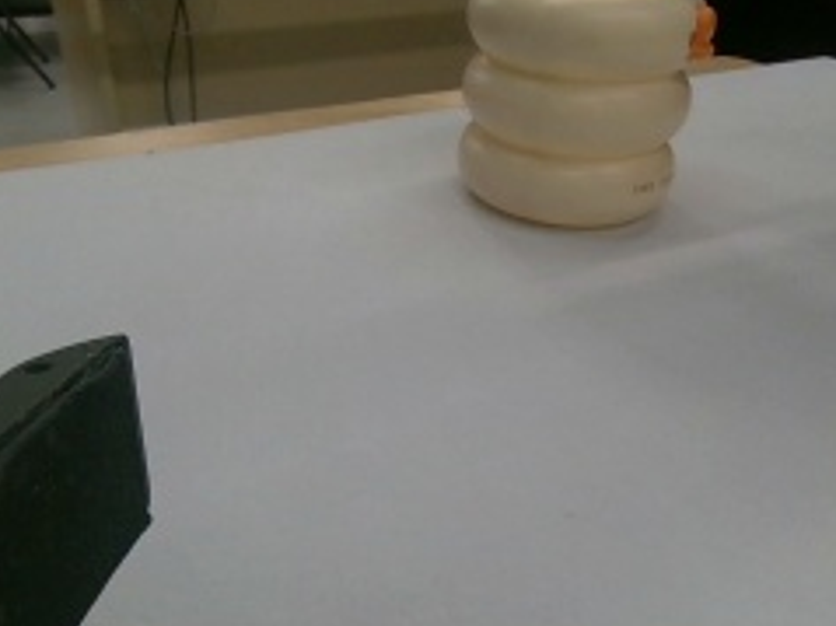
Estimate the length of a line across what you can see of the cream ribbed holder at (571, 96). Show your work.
Physical span ≈ 9.6 cm
Edge pixels: (462, 88), (686, 100)
Span in the image = √((686 − 462)² + (100 − 88)²) = 224 px
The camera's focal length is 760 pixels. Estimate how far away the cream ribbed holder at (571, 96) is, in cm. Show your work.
Depth = focal length × physical span ÷ span in the image = 760 × 9.6 ÷ 224 = 32.6 cm
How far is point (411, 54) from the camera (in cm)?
169.9
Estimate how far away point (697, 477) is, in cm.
21.3
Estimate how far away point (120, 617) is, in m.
0.166
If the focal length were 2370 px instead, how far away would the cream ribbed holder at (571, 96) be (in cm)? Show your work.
Depth = focal length × physical span ÷ span in the image = 2370 × 9.6 ÷ 224 = 101.6 cm
